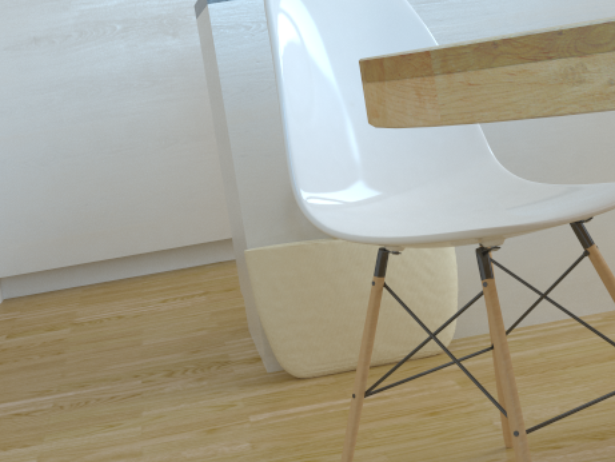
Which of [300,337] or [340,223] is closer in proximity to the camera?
[340,223]

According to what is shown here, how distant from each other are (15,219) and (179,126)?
0.74 meters

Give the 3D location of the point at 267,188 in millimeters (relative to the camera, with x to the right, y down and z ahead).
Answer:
(-98, -103, 2871)

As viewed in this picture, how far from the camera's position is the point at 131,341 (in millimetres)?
3530

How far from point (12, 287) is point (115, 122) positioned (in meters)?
0.79

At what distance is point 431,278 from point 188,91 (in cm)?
204

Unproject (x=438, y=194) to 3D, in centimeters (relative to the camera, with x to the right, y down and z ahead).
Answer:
(22, -6, 198)

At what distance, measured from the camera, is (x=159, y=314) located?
3.88 m

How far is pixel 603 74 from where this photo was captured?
2.92 ft

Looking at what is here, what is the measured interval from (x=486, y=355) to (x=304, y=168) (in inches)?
43.8

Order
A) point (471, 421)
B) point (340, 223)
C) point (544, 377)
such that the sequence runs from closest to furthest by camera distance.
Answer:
point (340, 223)
point (471, 421)
point (544, 377)

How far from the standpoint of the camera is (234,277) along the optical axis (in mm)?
4371

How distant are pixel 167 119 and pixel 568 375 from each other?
245cm

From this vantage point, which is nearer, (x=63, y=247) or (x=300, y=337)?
(x=300, y=337)

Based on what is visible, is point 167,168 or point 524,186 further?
point 167,168

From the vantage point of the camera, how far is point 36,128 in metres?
4.53

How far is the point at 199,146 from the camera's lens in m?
4.63

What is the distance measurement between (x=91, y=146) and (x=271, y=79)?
188cm

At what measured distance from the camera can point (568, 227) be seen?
2988 mm

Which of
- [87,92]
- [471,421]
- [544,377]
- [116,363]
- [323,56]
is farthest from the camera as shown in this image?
[87,92]

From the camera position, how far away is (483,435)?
224 cm

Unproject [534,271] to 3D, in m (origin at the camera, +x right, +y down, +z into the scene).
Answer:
(0.56, 0.10, 2.99)

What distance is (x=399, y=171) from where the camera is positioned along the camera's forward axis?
6.44 ft
